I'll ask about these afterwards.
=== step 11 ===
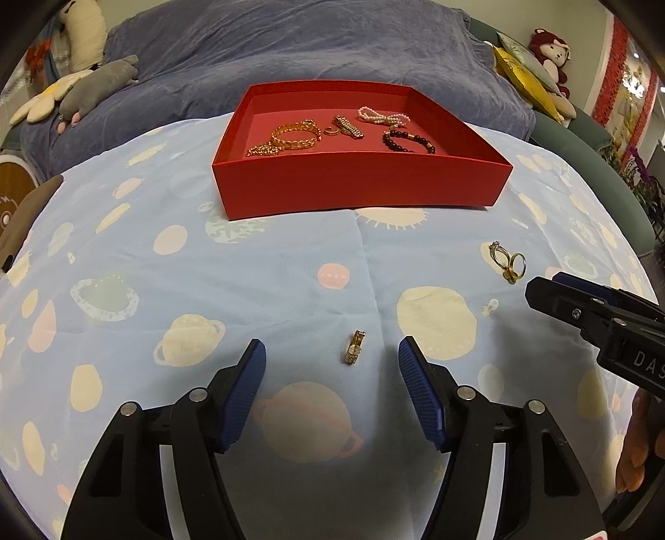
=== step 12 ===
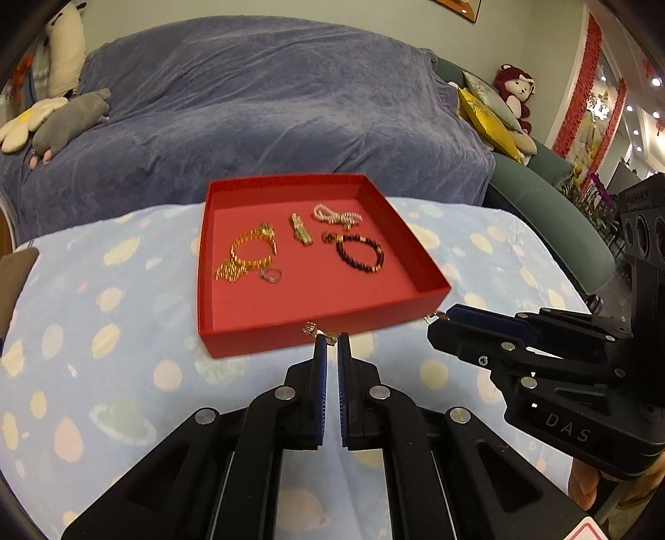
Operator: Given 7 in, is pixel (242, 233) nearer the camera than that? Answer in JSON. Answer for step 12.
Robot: {"value": false}
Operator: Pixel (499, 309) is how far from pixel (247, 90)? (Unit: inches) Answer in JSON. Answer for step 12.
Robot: {"value_in": 44.4}
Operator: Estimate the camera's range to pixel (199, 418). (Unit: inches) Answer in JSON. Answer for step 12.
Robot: {"value_in": 2.4}
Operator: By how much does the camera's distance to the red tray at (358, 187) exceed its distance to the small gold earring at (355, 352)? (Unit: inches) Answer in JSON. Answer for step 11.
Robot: {"value_in": 1.9}
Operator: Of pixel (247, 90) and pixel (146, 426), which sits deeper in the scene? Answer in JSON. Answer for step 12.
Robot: {"value": "pixel (247, 90)"}
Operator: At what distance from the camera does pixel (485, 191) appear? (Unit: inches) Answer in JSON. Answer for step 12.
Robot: {"value_in": 40.5}
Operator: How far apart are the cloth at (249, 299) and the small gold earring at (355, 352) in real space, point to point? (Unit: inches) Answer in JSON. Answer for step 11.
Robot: {"value_in": 2.6}
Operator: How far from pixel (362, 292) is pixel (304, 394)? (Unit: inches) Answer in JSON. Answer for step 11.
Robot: {"value_in": 2.7}
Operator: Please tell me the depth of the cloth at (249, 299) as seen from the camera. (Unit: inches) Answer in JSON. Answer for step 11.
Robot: {"value_in": 5.6}
